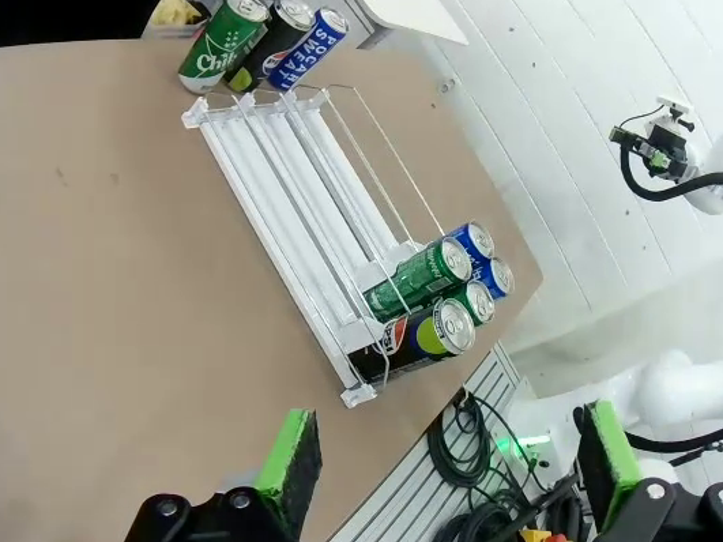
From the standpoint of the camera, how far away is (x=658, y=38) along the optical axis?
1440 mm

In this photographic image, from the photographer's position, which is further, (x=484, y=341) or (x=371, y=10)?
(x=371, y=10)

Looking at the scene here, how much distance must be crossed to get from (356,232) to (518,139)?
1.51 metres

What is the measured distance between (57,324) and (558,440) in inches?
34.60

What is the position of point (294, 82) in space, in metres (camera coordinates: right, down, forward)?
(-0.095, -0.264, 0.655)

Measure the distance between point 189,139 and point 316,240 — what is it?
7.44 inches

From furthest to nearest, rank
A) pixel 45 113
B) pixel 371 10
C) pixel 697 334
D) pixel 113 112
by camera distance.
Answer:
pixel 697 334 > pixel 371 10 > pixel 113 112 > pixel 45 113

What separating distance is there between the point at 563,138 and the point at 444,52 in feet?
2.04

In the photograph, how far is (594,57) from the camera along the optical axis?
5.286 feet

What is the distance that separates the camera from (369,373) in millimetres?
517

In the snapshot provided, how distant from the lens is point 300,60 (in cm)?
62.4

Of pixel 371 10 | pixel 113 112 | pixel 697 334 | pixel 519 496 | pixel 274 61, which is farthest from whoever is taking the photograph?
pixel 697 334

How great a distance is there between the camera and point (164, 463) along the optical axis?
0.36 metres

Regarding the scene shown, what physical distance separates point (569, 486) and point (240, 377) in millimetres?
858

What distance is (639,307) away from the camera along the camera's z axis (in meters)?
1.82

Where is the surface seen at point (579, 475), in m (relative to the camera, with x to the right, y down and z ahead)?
(0.493, 0.470, 0.982)

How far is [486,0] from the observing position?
5.759ft

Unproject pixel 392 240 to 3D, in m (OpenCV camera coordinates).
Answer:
(0.044, -0.043, 0.687)

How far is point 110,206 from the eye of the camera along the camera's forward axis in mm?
417

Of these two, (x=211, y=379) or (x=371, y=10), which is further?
(x=371, y=10)

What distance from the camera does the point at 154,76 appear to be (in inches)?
20.05

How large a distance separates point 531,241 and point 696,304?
76.5 cm

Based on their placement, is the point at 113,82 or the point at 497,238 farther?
the point at 497,238
